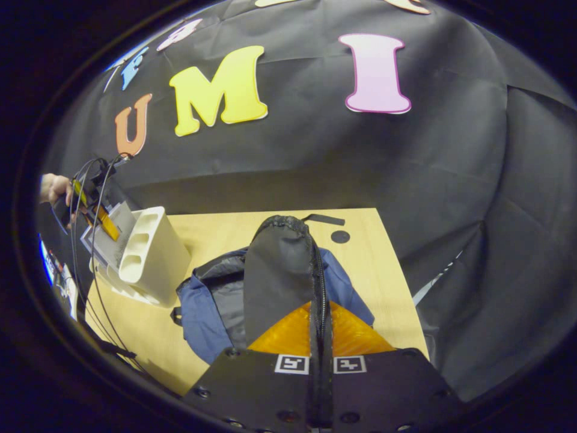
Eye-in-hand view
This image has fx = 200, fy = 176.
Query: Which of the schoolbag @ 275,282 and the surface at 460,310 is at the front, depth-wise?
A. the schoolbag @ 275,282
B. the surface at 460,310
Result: A
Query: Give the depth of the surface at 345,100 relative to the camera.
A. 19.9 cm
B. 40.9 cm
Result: B
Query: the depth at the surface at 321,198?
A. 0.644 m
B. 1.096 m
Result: A
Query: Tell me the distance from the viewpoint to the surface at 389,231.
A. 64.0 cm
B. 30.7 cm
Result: A
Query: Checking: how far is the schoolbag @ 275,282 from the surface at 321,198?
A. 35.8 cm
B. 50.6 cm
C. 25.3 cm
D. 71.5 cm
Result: B
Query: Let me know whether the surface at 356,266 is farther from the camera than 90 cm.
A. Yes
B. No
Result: B
